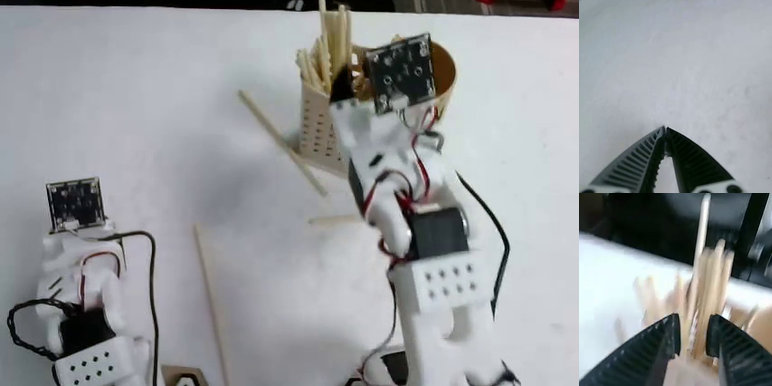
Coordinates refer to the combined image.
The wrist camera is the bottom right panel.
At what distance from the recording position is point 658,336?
11.6cm

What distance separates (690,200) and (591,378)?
648 millimetres

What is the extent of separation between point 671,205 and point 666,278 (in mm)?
337

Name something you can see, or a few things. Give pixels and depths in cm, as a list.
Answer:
- chopsticks (706,273): 20.8 cm

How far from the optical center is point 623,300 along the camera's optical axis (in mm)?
415

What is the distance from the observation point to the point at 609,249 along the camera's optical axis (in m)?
0.488

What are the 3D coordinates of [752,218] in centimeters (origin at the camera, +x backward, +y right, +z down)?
(-61.4, 17.0, -15.8)

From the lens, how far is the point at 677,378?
0.684 feet

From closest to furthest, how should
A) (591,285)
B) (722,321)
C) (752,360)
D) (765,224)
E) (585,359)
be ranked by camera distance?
(752,360) < (722,321) < (585,359) < (591,285) < (765,224)

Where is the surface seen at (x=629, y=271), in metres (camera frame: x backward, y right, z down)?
(-0.457, -0.074, -0.029)

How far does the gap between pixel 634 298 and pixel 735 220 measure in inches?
14.09

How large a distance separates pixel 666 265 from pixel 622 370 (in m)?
0.385

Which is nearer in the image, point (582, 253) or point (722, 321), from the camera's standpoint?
point (722, 321)

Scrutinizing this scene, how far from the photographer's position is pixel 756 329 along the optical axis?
0.179 m

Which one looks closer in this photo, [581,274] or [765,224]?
[581,274]

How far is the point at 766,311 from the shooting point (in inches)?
6.92

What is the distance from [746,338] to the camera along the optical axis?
0.364 feet

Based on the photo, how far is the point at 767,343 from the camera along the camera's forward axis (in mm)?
199
